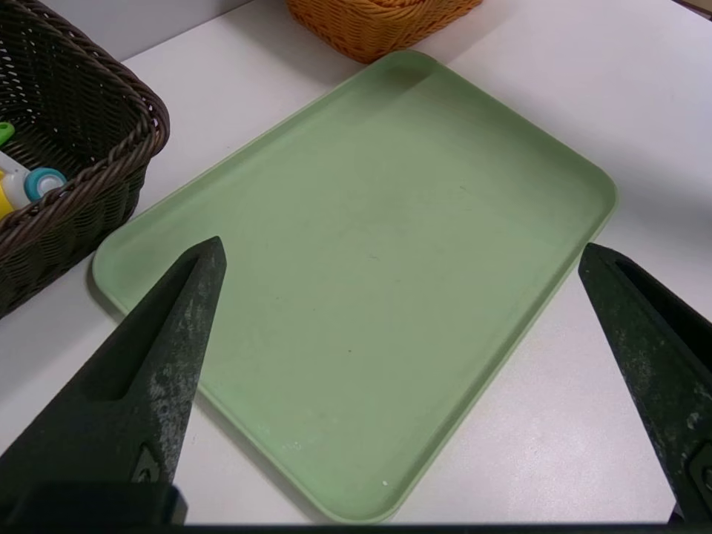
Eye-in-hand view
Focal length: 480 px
In this picture, how far from the camera is pixel (271, 193)?
A. 15.6 inches
B. 5.0 inches
C. 27.5 inches
D. 8.8 inches
A

How much distance separates the camera from pixel (392, 269)?
A. 61.3 inches
B. 30.0 inches
C. 7.2 inches
D. 14.7 inches
D

Give an estimate of the distance between pixel (101, 380) and pixel (656, 295).
A. 4.2 inches
B. 2.6 inches
A

Which is closer to the camera if you compare pixel (101, 380) and pixel (379, 199)?
A. pixel (101, 380)
B. pixel (379, 199)
A

Does pixel (455, 265) sit beyond the 10 inches mark from the camera?
A. No
B. Yes
B

Depth-wise, pixel (656, 295) or pixel (12, 48): which comes first?
A. pixel (12, 48)
B. pixel (656, 295)
B

Estimate how far pixel (12, 48) lies from pixel (271, 193) in the physical scene.
A. 37.1 inches
B. 8.0 inches
C. 17.3 inches
D. 79.8 inches
B

